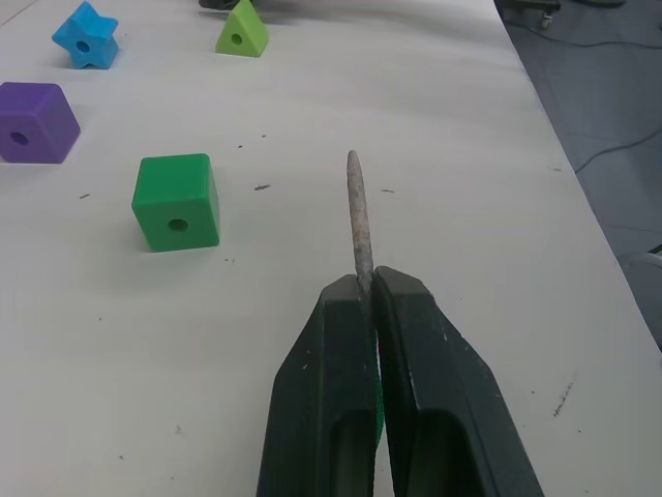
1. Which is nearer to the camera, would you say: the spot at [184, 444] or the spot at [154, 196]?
The spot at [184, 444], I think.
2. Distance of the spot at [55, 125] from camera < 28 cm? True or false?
True.
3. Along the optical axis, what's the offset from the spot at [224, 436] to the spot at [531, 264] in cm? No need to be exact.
The spot at [531, 264] is farther by 5 cm.
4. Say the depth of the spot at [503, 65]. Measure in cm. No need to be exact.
Estimated at 30 cm.
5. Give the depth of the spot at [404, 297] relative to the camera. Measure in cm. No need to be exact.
Somewhere near 8 cm.
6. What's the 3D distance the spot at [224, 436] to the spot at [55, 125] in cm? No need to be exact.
Estimated: 18 cm.
